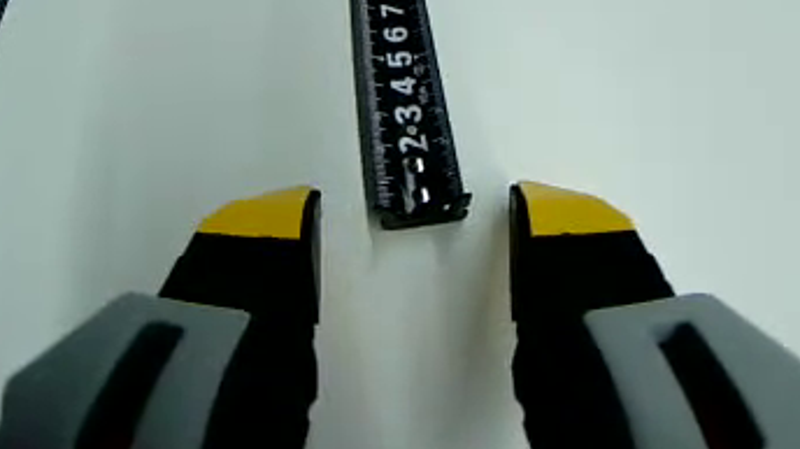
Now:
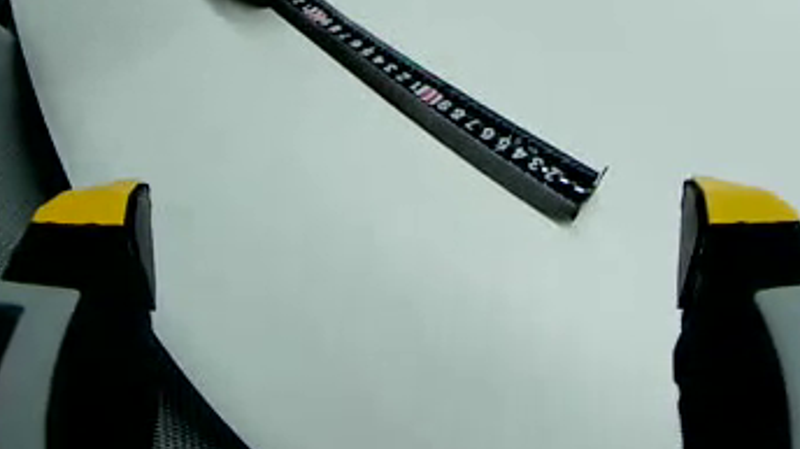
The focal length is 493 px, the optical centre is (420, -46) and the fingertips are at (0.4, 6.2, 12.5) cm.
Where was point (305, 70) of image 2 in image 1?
out of view
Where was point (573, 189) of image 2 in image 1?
[419, 189]
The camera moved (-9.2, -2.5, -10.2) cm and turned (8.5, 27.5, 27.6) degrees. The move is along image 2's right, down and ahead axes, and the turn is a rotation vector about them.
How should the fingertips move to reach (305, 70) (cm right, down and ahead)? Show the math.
Match in image 1: out of view, so can't triangulate
Depth ≈ 29.2 cm
Right of the camera ≈ -7.1 cm
Down from the camera ≈ 7.2 cm
Offset = (right, down, depth) - fingertips = (-7.1, 7.2, 29.2) - (0.4, 6.2, 12.5) = (-7.5, 1.0, 16.7) cm
Between the fingers? no
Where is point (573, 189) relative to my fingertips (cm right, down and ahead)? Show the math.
Match in image 1: (419, 189)
Lens distortion: large, but it mostly cancels out here
With the camera's turn undone = (419, 189) rotated by (-8.5, -27.5, -27.6) degrees = (317, 334)
Disparity in x = 317 - 573 = -256 px
Pixels from centre = 317 - 420 = -103 px
Depth = (focal length · move right - pixels from centre · move ahead) / disparity = (493 · (-9.2) - (-103) · (-10.2)) / (-256) = (-4535.6 - 1050.6) / (-256) = -5586.2 / (-256) = 21.8 cm
Right of the camera ≈ 7.6 cm
Down from the camera ≈ 11.7 cm
Offset = (right, down, depth) - fingertips = (7.6, 11.7, 21.8) - (0.4, 6.2, 12.5) = (7.2, 5.5, 9.3) cm
Between the fingers? no
